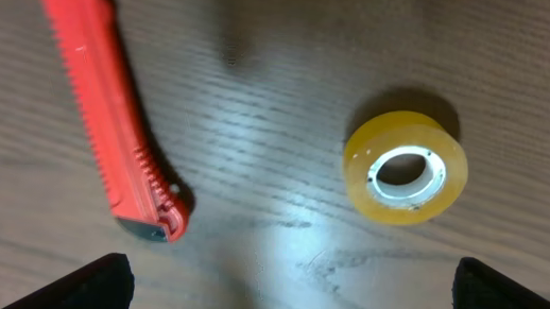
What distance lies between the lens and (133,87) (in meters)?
0.168

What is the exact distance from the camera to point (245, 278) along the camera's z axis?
217 millimetres

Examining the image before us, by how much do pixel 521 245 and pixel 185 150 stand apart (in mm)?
198

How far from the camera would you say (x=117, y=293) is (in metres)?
0.092

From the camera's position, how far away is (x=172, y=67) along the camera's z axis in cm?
16.3

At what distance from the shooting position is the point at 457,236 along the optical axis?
19.2 centimetres

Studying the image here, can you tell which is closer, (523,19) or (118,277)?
(118,277)

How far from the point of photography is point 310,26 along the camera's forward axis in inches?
5.92

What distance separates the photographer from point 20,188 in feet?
0.651

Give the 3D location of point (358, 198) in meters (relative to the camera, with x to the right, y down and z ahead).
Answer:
(0.040, 0.021, 0.163)

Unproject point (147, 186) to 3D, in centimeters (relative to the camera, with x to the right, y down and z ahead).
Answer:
(-6.4, 1.6, 17.5)

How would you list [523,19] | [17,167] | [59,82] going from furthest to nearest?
[17,167] > [59,82] > [523,19]

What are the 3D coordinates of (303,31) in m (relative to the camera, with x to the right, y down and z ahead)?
(0.013, -0.055, 0.152)

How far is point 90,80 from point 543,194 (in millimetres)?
233

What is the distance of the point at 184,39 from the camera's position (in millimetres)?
157

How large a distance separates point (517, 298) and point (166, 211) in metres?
0.155

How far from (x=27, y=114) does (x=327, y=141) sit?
0.502 feet

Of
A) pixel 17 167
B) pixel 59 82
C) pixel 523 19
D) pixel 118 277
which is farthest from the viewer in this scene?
pixel 17 167

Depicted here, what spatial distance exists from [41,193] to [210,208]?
96 millimetres

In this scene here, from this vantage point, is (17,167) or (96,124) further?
(17,167)

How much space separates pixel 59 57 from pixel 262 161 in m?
0.108

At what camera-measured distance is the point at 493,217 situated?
0.608 feet

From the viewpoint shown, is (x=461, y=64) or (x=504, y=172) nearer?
(x=461, y=64)
